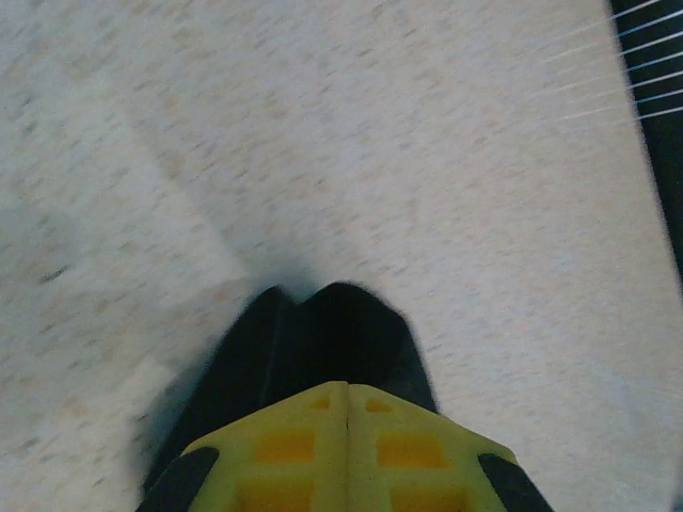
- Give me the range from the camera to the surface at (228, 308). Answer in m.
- 0.170m
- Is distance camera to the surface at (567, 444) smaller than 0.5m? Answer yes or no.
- yes
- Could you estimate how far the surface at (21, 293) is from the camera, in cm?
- 12.9cm
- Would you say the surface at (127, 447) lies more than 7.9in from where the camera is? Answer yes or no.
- no
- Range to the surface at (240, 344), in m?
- 0.160m
